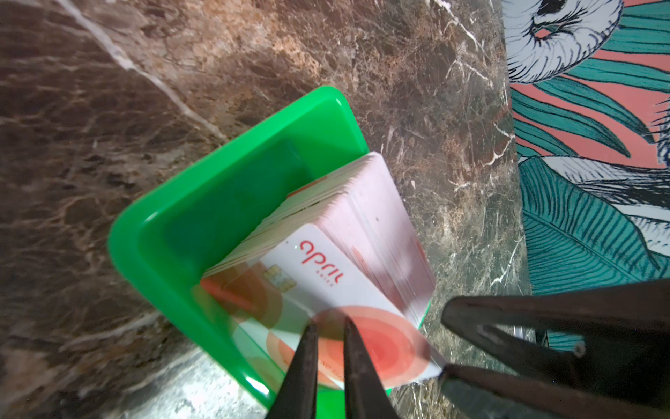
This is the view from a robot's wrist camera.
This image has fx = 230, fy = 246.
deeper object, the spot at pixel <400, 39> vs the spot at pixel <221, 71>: the spot at pixel <400, 39>
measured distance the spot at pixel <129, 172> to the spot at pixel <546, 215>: 64.8 centimeters
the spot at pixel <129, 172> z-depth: 9.0 centimeters
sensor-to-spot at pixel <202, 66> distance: 10.7 centimeters
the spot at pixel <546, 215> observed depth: 47.6 centimeters
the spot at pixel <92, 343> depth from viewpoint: 8.1 centimeters
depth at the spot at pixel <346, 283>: 8.3 centimeters
